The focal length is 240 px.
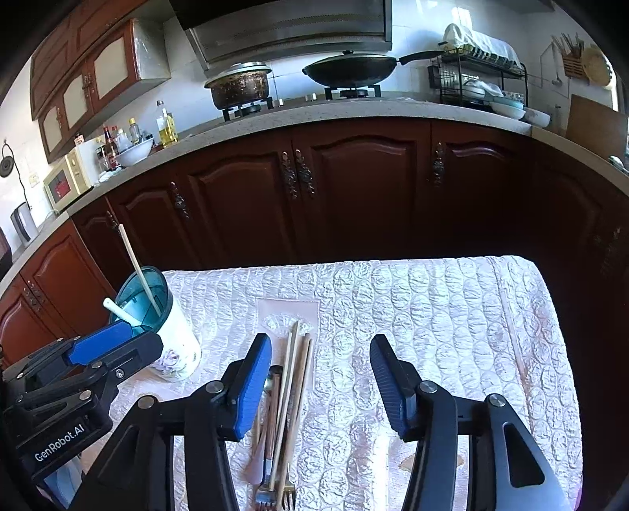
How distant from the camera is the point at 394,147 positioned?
57.8 cm

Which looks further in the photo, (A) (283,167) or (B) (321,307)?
(A) (283,167)

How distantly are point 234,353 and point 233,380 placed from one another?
0.267 m

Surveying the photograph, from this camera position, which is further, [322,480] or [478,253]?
[478,253]

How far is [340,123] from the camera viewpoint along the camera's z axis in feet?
1.777

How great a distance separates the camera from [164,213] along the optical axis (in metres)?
0.732

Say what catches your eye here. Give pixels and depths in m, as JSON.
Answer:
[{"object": "quilted cloth", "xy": [433, 315], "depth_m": 0.309}]

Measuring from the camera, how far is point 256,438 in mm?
234

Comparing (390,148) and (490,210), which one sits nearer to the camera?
(390,148)

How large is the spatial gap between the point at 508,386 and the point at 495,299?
0.435 ft

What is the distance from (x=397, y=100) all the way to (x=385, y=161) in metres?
0.185

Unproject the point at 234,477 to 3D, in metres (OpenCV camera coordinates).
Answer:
(-0.093, 0.226, 0.195)

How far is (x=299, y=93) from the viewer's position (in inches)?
34.81

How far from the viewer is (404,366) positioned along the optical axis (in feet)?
0.297

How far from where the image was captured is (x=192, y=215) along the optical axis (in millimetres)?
740

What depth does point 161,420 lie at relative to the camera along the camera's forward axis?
0.196 feet

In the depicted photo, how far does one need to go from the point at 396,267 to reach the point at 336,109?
1.467 ft

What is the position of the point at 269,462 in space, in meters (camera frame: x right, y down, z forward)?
(-0.052, 0.201, 0.207)
